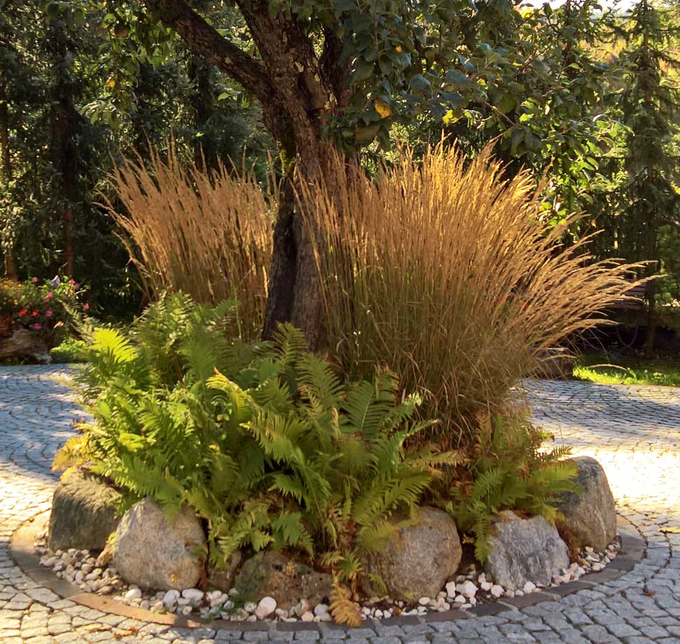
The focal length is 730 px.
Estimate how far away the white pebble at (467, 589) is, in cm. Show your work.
Opposite edges: (457, 584), (474, 596)
Real size ≈ 7.4 cm
Size in pixels = √((474 - 457)² + (596 - 584)²) = 21 px
Depth = focal length · real size / size in pixels = 730 · 7.4 / 21 = 257.2 cm
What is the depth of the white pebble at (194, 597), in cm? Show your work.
Opposite edges: (181, 594), (204, 594)
Real size ≈ 7.6 cm
Size in pixels = 204 - 181 = 23 px
Depth = focal length · real size / size in pixels = 730 · 7.6 / 23 = 241.2 cm
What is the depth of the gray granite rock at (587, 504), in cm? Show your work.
Opposite edges: (586, 455), (586, 547)
Real size ≈ 37.4 cm
Size in pixels = 547 - 455 = 92 px
Depth = focal length · real size / size in pixels = 730 · 37.4 / 92 = 296.8 cm
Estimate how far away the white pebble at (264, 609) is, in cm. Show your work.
Opposite edges: (266, 596), (266, 618)
Real size ≈ 7.0 cm
Size in pixels = 618 - 596 = 22 px
Depth = focal length · real size / size in pixels = 730 · 7.0 / 22 = 232.3 cm
